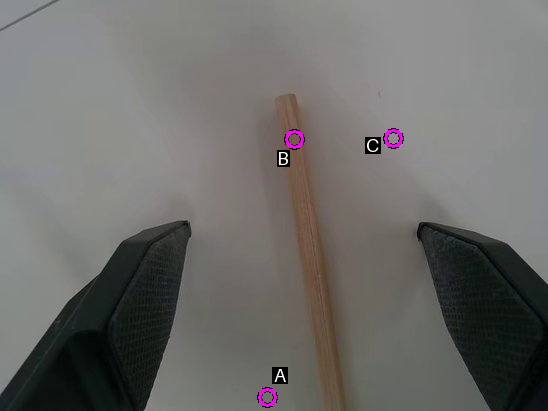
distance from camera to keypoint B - 10.1 cm
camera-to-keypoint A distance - 9.3 cm
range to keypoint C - 10.4 cm
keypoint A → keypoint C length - 8.5 cm
